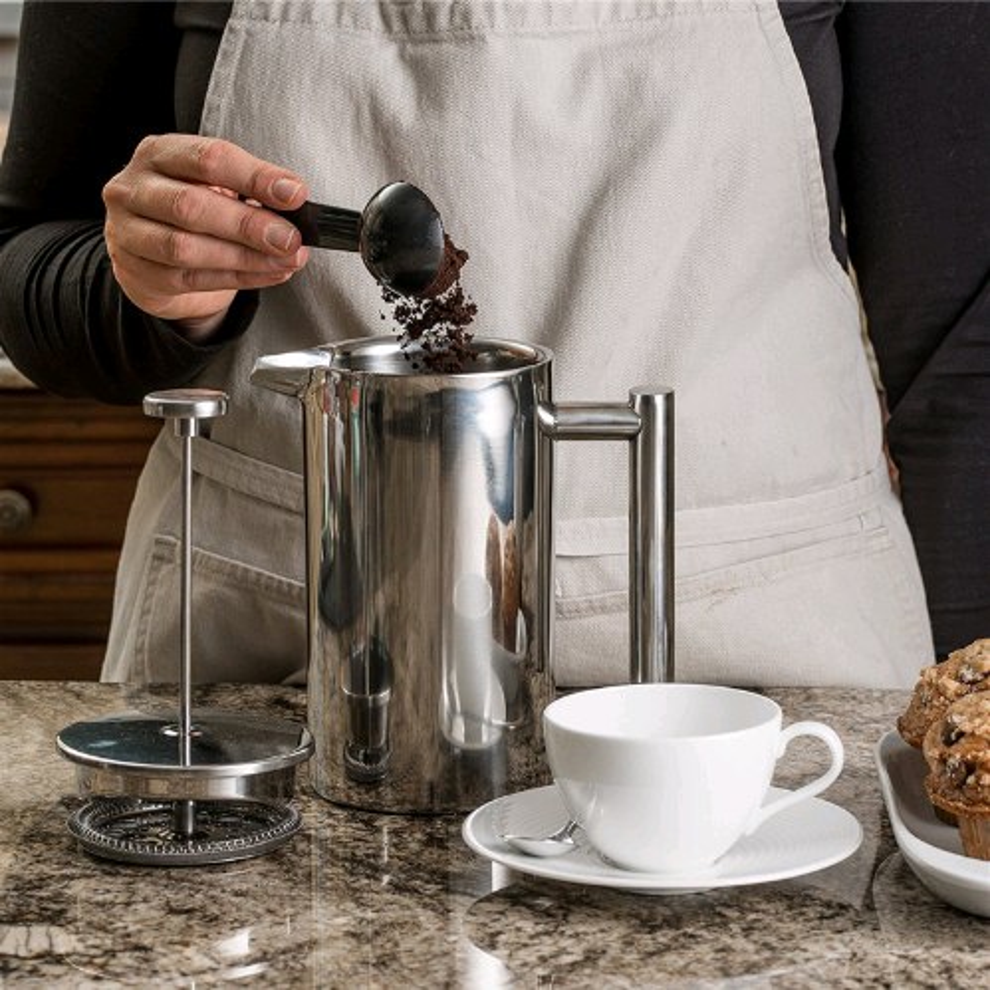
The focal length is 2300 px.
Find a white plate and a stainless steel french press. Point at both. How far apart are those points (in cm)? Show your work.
White plate: at (741, 866), depth ≈ 86.0 cm
Stainless steel french press: at (451, 564), depth ≈ 92.2 cm
Offset across the image ≈ 15.6 cm
Depth offset = 92.2 − 86.0 = 6.2 cm
Straight-line distance = √(offset across the image² + depth offset²) = √(15.6² + 6.2²) = 16.8 cm
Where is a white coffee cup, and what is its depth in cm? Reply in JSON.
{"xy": [671, 768], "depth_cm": 83.1}
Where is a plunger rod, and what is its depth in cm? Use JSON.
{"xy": [185, 433], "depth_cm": 91.0}
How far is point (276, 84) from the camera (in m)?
1.21
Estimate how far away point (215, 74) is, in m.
1.22
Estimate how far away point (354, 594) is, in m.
0.93
